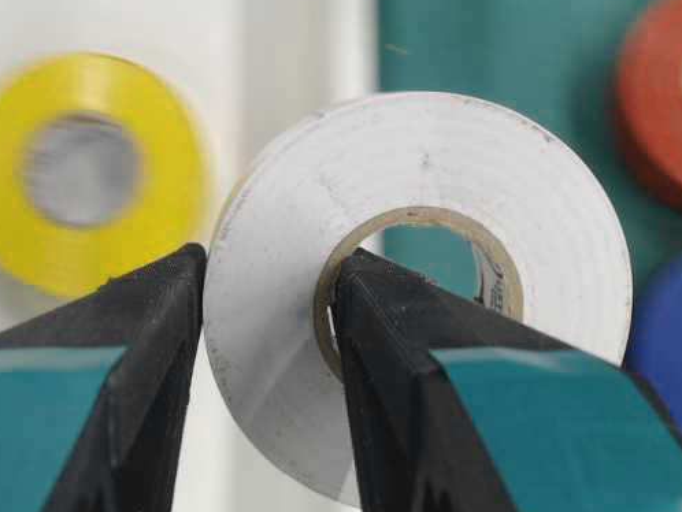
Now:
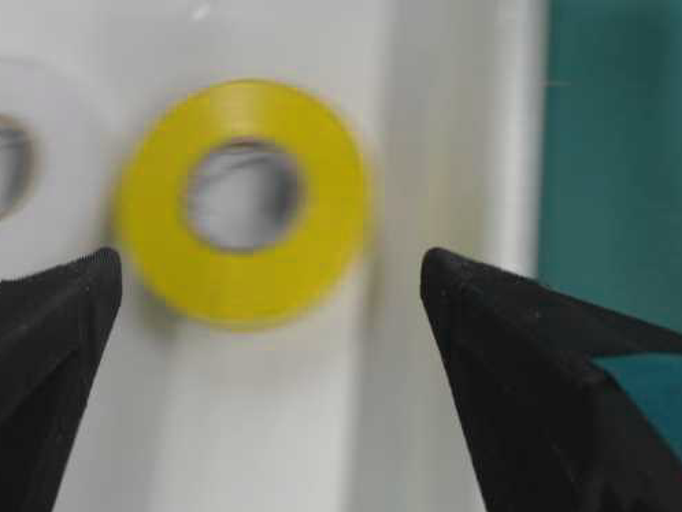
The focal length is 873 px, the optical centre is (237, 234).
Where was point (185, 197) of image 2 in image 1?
[22, 174]
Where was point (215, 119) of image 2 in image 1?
[51, 96]
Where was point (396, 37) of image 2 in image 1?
[235, 8]
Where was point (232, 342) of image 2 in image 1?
hidden
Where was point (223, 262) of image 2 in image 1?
[60, 237]
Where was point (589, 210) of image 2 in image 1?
hidden
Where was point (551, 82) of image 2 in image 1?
[381, 51]
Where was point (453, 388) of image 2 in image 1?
on the gripper
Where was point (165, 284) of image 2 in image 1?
[2, 260]
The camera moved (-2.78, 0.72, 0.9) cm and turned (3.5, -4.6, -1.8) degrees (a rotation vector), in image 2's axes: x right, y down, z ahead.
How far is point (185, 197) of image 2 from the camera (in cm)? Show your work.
Same point in image 1: (22, 174)
Lens distortion: small
Without the rotation = (22, 174) rotated by (-3.5, 4.6, 1.8) degrees = (97, 222)
Parallax in x = 97 - 185 = -88 px
Pixels from centre = 97 - 237 = -140 px
Depth = (focal length × move right - pixels from centre × move ahead) / parallax = (873 × (-2.78) - (-140) × 0.9) / (-88) = (-2426.94 - (-126)) / (-88) = -2300.94 / (-88) = 26.1 cm
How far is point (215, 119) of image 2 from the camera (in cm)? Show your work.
Same point in image 1: (51, 96)
Lens distortion: small
Without the rotation = (51, 96) rotated by (-3.5, 4.6, 1.8) degrees = (128, 147)
Parallax in x = 128 - 215 = -87 px
Pixels from centre = 128 - 237 = -109 px
Depth = (focal length × move right - pixels from centre × move ahead) / parallax = (873 × (-2.78) - (-109) × 0.9) / (-87) = (-2426.94 - (-98.1)) / (-87) = -2328.84 / (-87) = 26.8 cm
